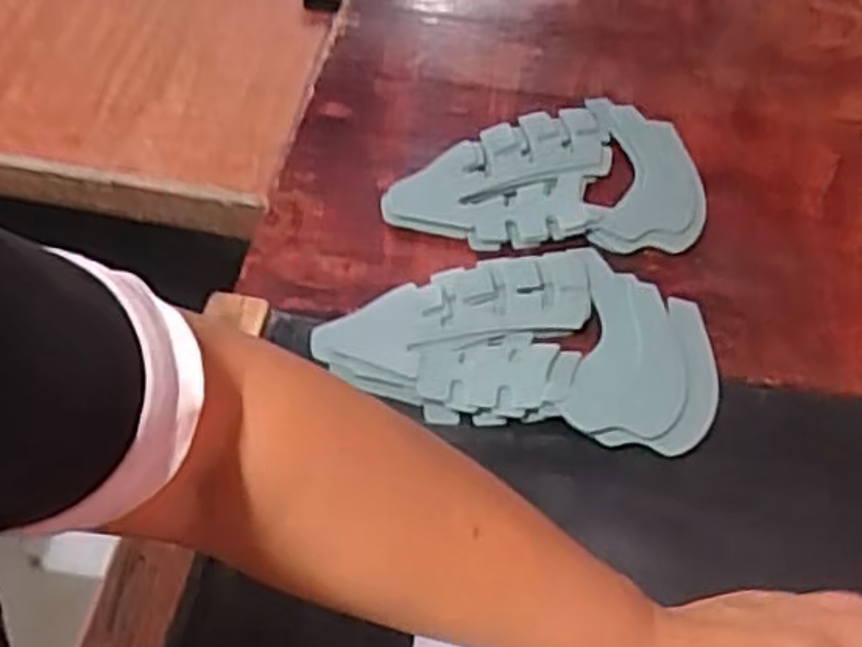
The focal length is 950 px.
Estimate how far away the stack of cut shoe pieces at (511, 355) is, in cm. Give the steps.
Edge pixels: (311, 330), (718, 386)
Actual span ≈ 23.5 cm
Span in pixels = sqrt((718 - 311)^2 + (386 - 330)^2) = 411 px
Depth = focal length * actual span / span in pixels = 950 * 23.5 / 411 = 54.3 cm
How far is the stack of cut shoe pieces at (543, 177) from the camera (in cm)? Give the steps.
Edge pixels: (382, 195), (706, 195)
Actual span ≈ 21.0 cm
Span in pixels = 706 - 382 = 324 px
Depth = focal length * actual span / span in pixels = 950 * 21.0 / 324 = 61.6 cm
